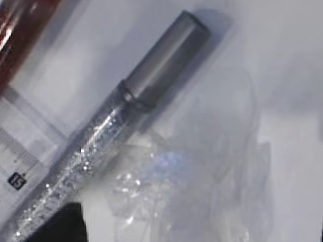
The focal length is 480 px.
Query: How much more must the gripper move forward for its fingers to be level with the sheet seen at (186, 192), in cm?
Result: 4.6 cm
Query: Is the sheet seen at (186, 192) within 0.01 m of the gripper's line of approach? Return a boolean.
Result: false
